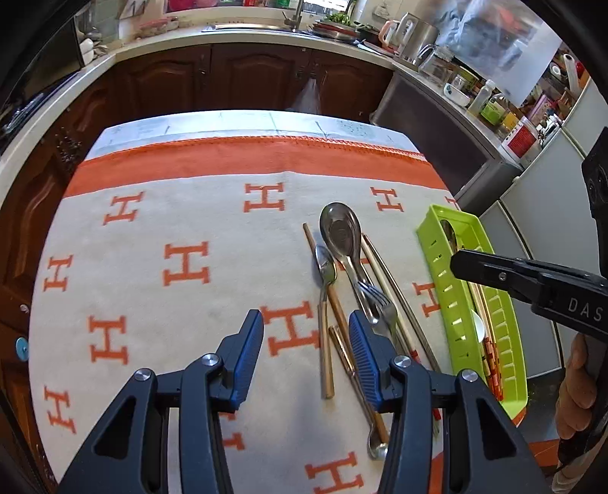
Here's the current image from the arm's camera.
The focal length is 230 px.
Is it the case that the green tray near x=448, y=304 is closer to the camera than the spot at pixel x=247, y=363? No.
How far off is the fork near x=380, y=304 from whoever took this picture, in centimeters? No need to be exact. 21 centimeters.
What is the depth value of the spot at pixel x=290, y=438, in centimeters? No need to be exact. 15 centimeters.
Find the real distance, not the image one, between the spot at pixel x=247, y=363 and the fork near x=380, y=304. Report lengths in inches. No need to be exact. 6 inches.
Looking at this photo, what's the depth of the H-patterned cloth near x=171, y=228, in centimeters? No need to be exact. 21 centimeters.
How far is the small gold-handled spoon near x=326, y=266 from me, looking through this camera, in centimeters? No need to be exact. 22 centimeters.
